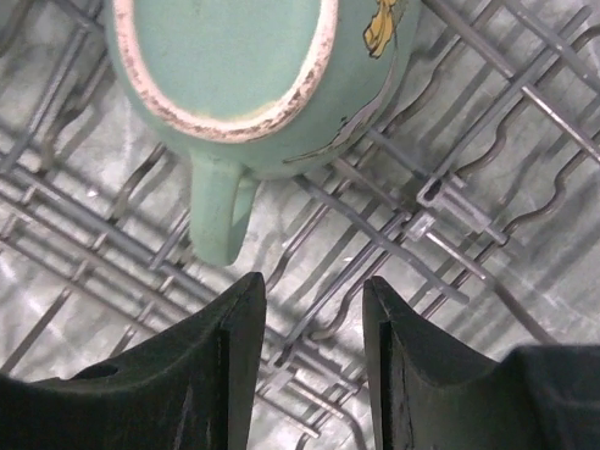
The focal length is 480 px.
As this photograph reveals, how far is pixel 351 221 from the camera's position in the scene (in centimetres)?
17.2

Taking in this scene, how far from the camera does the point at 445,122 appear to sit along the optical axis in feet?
0.55

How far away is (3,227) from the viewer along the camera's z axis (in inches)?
7.36

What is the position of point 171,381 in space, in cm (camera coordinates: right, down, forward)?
(-1.8, 2.2, 6.9)

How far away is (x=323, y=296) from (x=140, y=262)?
0.238ft

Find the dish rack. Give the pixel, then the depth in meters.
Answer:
(518, 85), 0.159 meters

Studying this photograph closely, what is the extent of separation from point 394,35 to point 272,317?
12.6cm

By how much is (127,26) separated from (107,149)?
9.1 cm

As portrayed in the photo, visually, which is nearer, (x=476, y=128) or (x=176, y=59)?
(x=176, y=59)

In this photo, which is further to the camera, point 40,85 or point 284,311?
point 284,311

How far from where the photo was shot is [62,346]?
0.672 feet

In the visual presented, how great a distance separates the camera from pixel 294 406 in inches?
8.35

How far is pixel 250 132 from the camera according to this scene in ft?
0.32

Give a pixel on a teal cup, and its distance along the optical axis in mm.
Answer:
(226, 12), 90 mm

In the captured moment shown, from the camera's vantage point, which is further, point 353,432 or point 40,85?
point 353,432

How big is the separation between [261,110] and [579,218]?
0.14 metres

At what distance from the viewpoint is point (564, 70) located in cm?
15.9

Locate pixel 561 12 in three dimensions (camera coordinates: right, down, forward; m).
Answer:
(0.087, -0.071, 0.153)

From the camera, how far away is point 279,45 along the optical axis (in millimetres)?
91
